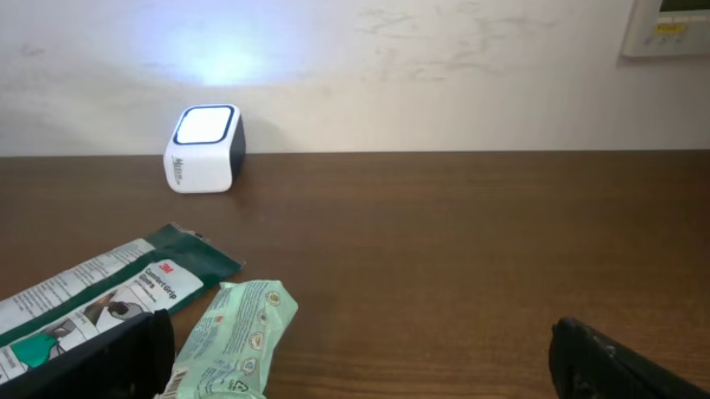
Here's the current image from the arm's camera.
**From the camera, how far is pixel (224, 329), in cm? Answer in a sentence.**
The range from the camera to pixel (224, 329) is 27.2 centimeters.

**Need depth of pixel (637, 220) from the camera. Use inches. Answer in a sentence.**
Pixel (637, 220) sits 17.1 inches from the camera.

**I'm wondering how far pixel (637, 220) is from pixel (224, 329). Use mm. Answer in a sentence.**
Pixel (224, 329) and pixel (637, 220) sit about 449 millimeters from each other.

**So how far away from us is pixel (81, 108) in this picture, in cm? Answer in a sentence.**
In camera coordinates, pixel (81, 108) has a depth of 62.2 centimeters.

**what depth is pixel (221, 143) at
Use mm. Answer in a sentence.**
Pixel (221, 143) appears at a camera distance of 509 millimeters.

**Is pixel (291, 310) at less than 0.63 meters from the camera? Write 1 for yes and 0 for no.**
1

